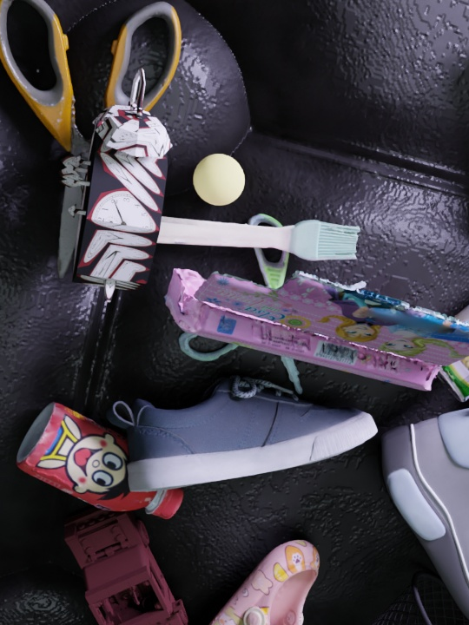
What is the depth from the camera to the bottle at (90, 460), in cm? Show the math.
Opposite edges: (28, 431), (179, 507)
Real size across the line of sight ≈ 14.3 cm
Size in the image = √((179 − 28)² + (507 − 431)²) = 169 px
Focal length ≈ 800 px
Distance = focal length × real size / size in the image = 800 × 14.3 / 169 = 67.7 cm
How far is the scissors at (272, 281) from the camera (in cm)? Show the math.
Opposite edges: (355, 227), (296, 393)
Real size across the line of sight ≈ 15.4 cm
Size in the image = √((355 − 296)² + (393 − 227)²) = 176 px
Distance = focal length × real size / size in the image = 800 × 15.4 / 176 = 70.0 cm
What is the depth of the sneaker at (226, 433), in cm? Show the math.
Opposite edges: (126, 467), (374, 421)
Real size across the line of sight ≈ 21.6 cm
Size in the image = √((374 − 126)² + (467 − 421)²) = 252 px
Distance = focal length × real size / size in the image = 800 × 21.6 / 252 = 68.6 cm
